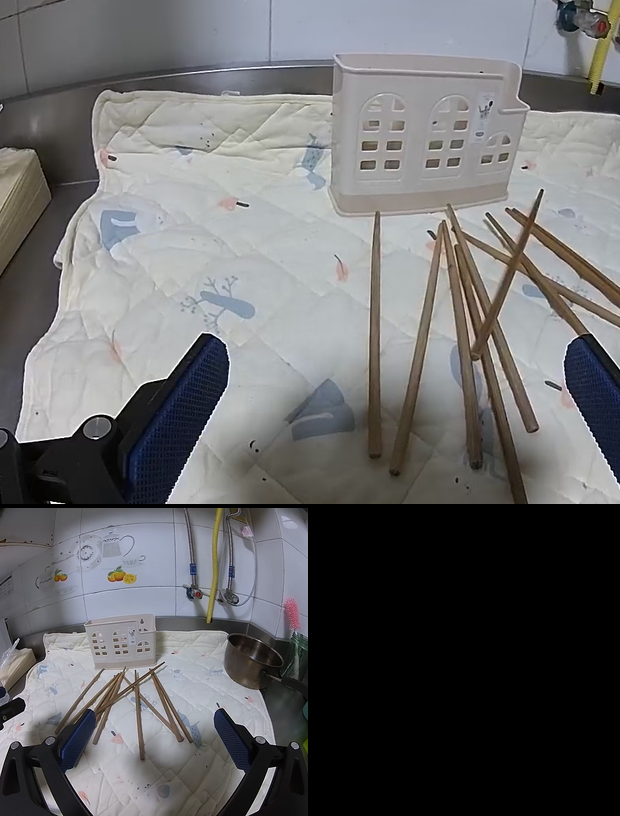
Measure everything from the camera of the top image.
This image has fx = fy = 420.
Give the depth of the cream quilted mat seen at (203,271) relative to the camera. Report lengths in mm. 337 mm.
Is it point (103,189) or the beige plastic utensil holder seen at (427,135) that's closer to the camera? The beige plastic utensil holder seen at (427,135).
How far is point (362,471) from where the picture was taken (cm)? 20.8 cm.
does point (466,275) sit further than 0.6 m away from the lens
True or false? False.
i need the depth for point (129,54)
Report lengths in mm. 422 mm.
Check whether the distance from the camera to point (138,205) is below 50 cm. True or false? True.
